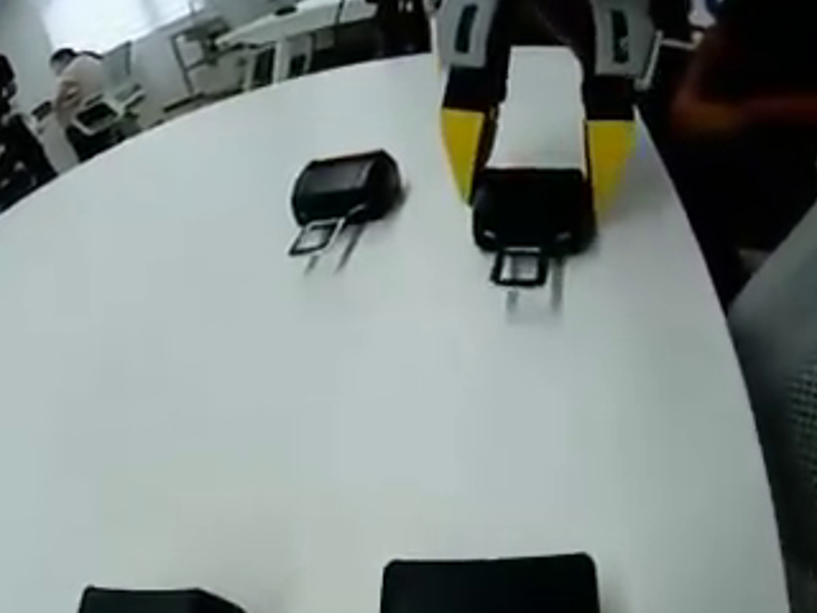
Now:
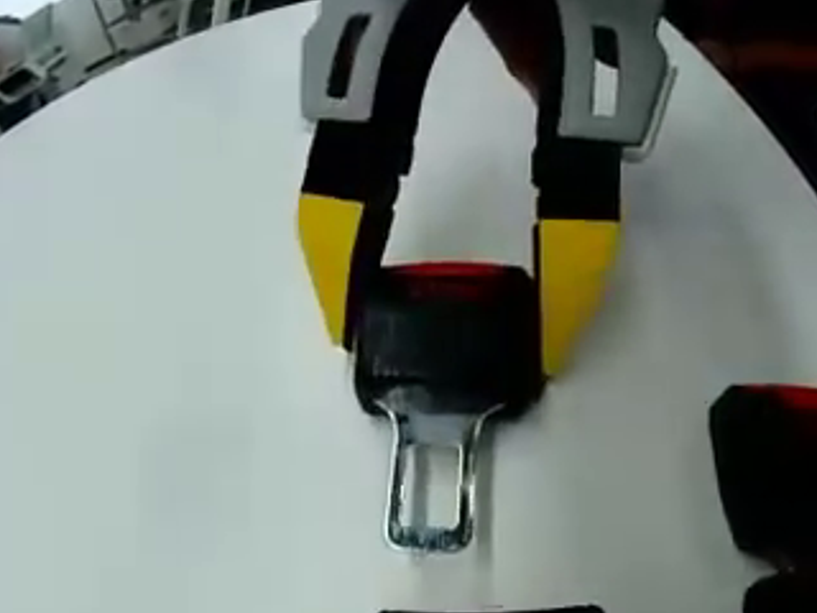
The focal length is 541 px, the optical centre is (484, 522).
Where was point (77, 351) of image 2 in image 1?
[33, 363]
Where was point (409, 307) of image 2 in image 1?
moved
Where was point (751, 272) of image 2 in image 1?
[557, 279]
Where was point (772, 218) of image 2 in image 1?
[614, 228]
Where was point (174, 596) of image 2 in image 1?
[30, 538]
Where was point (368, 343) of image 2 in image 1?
moved
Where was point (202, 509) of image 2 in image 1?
[61, 480]
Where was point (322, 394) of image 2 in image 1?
[150, 400]
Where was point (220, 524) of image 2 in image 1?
[66, 491]
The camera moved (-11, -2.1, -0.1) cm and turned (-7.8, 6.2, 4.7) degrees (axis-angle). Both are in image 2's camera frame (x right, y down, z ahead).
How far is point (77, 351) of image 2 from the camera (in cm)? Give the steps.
Match in image 1: (33, 363)
Lens distortion: too large to triangulate
Depth by eye ≈ 17.7 cm
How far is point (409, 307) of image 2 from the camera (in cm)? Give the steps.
Match in image 1: it moved, so can't triangulate
Depth by eye ≈ 14.0 cm
